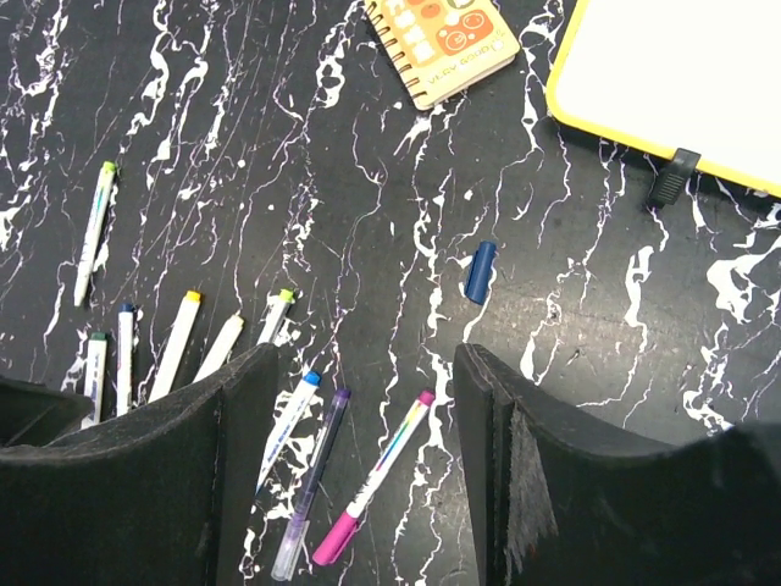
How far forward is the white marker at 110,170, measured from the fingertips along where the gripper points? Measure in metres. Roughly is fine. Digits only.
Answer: 0.27
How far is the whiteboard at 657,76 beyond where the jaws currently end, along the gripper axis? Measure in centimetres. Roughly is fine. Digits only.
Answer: 18
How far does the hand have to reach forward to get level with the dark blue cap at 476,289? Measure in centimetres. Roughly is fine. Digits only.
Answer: 12
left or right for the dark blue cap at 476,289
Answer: right
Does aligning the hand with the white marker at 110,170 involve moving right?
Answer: nope
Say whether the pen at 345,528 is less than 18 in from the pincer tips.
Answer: yep
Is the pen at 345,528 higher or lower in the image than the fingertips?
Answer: lower
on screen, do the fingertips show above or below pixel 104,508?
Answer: above
